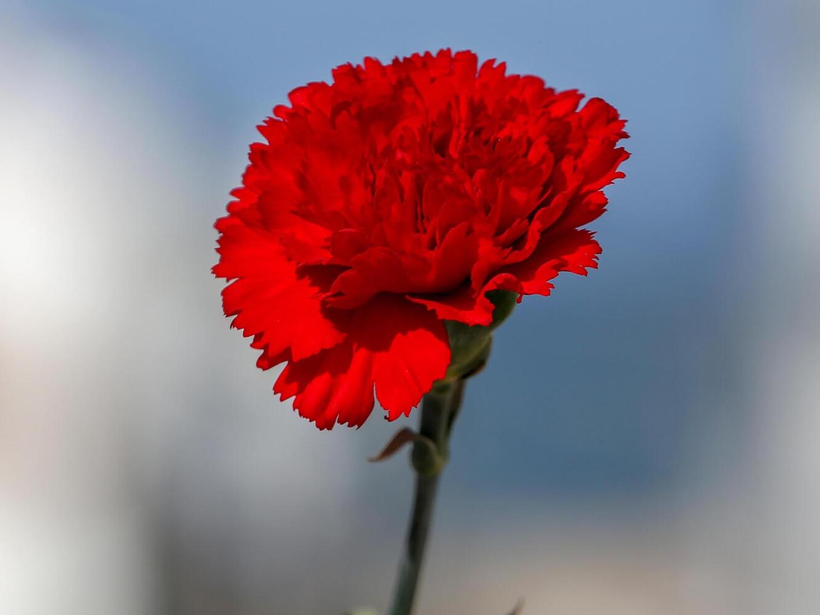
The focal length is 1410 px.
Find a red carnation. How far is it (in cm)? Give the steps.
Location: (405, 220)
Edges: (247, 334), (580, 97)
Size in pixels = √((580 - 247)² + (334 - 97)²) = 409 px
Real size ≈ 6.5 cm
Depth = focal length × real size / size in pixels = 1410 × 6.5 / 409 = 22.4 cm
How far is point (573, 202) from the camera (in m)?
0.227
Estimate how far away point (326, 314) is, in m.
0.226
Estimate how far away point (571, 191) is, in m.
0.220
